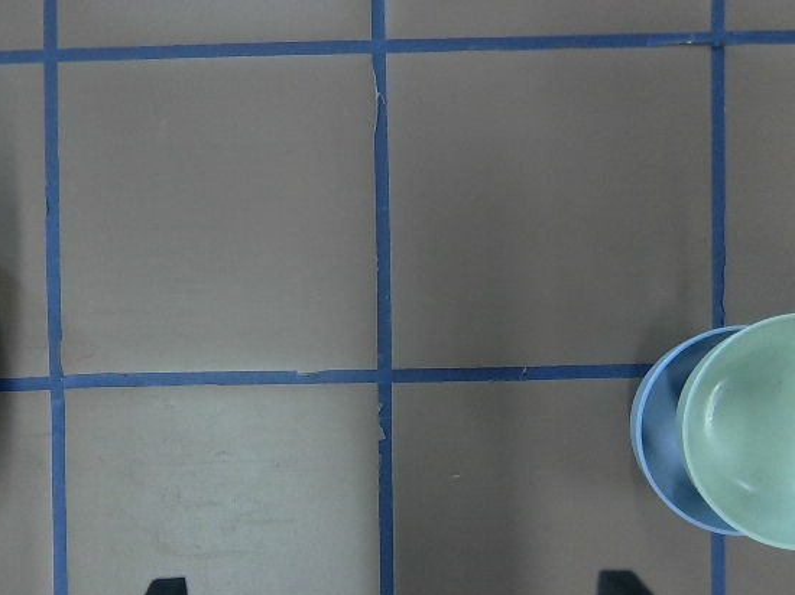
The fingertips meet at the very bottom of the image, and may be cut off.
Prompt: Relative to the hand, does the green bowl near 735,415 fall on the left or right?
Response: Right.

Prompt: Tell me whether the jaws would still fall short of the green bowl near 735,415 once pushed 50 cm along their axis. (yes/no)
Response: No.

